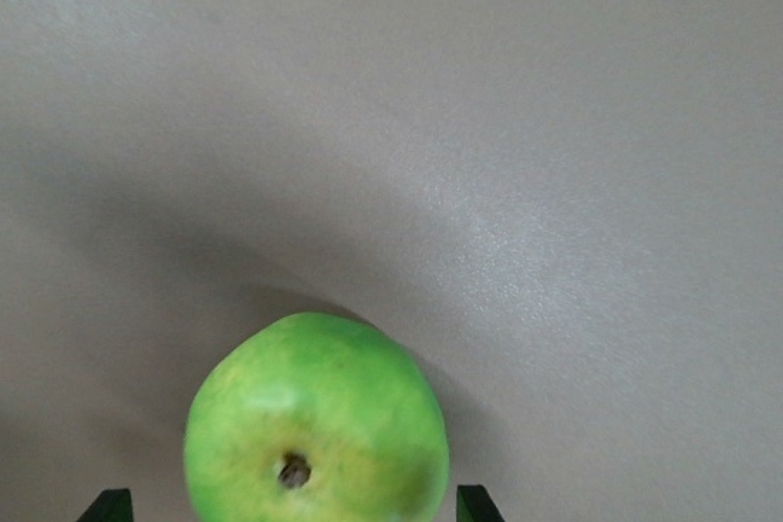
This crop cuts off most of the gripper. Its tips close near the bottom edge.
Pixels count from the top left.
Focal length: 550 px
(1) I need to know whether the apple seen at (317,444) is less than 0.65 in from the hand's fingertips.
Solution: no
